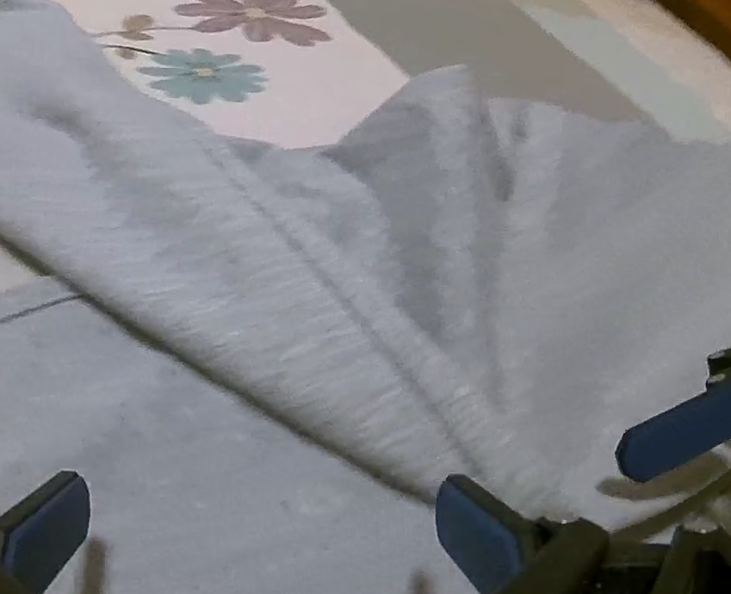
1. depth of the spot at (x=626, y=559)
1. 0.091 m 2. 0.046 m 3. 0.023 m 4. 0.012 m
1
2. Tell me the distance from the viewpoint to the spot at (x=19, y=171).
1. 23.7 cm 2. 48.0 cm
1
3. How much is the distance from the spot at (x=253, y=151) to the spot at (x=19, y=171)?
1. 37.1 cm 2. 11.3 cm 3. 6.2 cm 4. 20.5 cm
2
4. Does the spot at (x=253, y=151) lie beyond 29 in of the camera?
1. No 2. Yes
1
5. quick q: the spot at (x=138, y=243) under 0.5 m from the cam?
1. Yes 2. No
1
